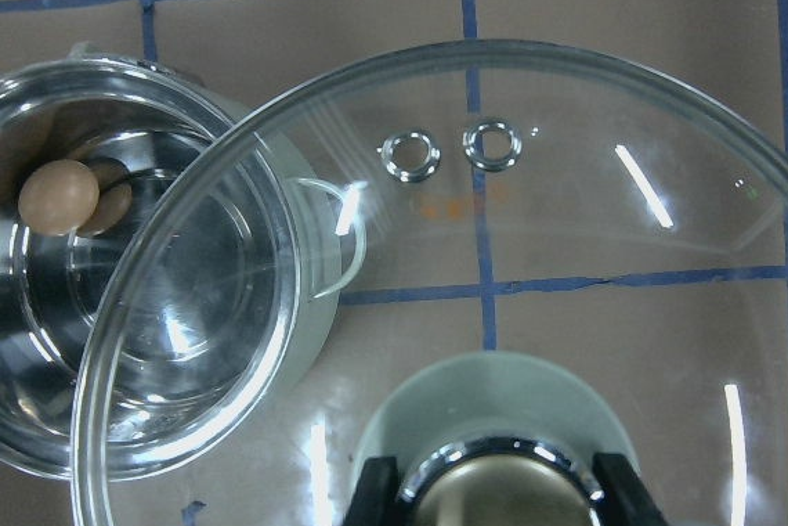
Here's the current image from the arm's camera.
Operator: How far into the scene is the tan oval egg at pixel column 60, row 195, counting from the camera? In inches, please.
Robot: 16.6 in
Operator: How much distance separates the camera from the lid at pixel column 545, row 223? In inches, please.
Robot: 18.8 in
Operator: Does the tan oval egg at pixel column 60, row 195 measure wider than 1.1 in across? Return a boolean.
Robot: true
